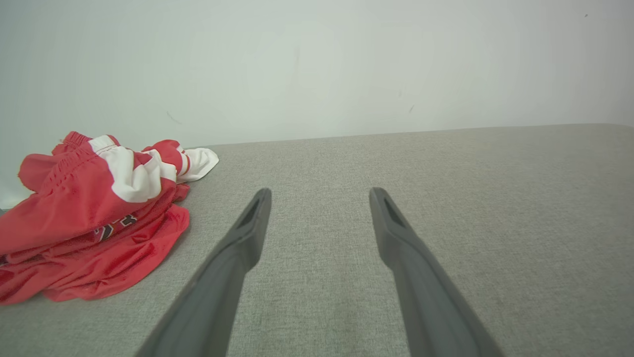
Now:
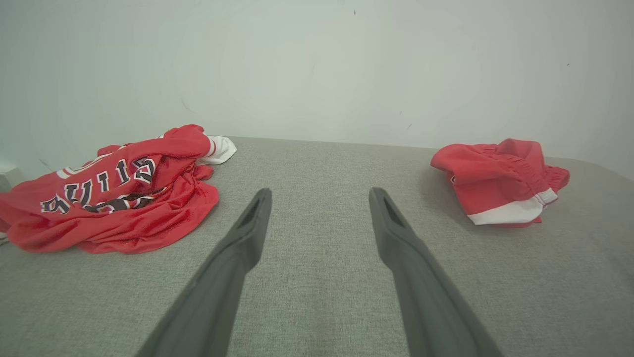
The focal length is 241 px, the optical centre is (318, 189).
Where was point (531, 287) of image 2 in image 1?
[568, 302]
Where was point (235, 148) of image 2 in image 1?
[216, 160]
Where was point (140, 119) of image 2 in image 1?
[129, 137]
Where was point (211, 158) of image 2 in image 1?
[188, 175]
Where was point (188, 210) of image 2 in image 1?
[152, 242]
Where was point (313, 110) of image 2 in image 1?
[303, 105]
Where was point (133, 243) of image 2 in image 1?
[94, 287]
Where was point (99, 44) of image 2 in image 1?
[75, 66]
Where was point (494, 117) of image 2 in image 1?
[505, 86]
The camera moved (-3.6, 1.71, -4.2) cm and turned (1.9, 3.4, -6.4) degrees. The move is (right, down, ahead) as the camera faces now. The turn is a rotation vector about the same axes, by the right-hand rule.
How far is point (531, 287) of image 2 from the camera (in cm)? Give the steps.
Same point in image 1: (568, 302)
Lens distortion: too large to triangulate
Depth by eye ≈ 21.9 cm
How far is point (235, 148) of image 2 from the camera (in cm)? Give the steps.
Same point in image 1: (216, 160)
Lens distortion: small
With the camera's turn undone = (216, 160) rotated by (-1.9, -3.4, 6.4) degrees = (203, 155)
Disparity in x = 203 - 235 = -32 px
Pixels from centre = 203 - 318 = -115 px
Depth = (focal length · move right - pixels from centre · move ahead) / disparity = (241 · (-3.6) - (-115) · (-4.2)) / (-32) = (-867.6 - 483) / (-32) = -1350.6 / (-32) = 42.2 cm
